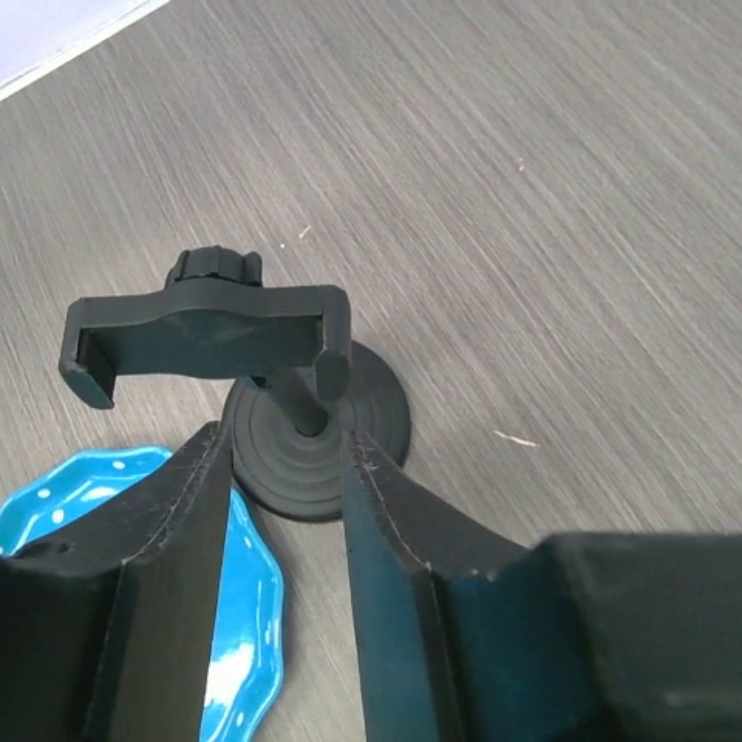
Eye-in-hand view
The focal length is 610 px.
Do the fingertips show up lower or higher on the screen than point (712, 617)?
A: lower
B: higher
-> B
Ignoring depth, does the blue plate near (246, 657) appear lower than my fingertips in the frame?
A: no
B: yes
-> B
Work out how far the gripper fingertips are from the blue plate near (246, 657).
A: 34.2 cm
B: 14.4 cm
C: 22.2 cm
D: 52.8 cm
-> C
